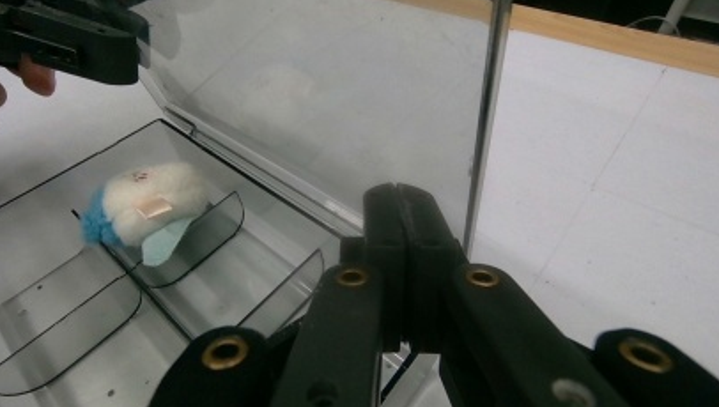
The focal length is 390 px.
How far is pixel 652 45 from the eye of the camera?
1.107ft

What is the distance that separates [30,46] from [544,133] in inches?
10.55

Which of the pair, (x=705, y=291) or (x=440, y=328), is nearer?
(x=440, y=328)

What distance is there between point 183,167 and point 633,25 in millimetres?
1670

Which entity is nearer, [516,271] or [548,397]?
[548,397]

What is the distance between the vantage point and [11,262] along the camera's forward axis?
0.679ft

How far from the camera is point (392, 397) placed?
14.5 cm

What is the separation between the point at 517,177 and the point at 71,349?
0.236 meters

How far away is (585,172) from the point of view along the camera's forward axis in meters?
0.216

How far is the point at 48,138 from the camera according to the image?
0.282 meters

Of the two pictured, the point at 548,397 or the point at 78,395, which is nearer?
the point at 548,397

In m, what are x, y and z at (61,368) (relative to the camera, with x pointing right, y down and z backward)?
(-0.127, 0.071, -0.164)

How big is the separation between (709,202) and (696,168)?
0.085 feet

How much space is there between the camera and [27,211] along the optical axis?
23.3 centimetres

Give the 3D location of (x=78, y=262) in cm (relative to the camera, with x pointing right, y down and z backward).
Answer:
(-14.7, 3.1, -20.2)

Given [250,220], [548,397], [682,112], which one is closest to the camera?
[548,397]

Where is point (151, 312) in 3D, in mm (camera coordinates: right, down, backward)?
(-97, 51, -179)

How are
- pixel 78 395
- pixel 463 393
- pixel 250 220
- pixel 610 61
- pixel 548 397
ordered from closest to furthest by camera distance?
pixel 548 397, pixel 463 393, pixel 78 395, pixel 250 220, pixel 610 61

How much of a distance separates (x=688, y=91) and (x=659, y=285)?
0.563ft

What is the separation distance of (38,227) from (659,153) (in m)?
0.364

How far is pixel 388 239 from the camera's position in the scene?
0.077 m

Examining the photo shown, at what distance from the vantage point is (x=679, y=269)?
17.1cm

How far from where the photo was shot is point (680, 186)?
20.3 cm
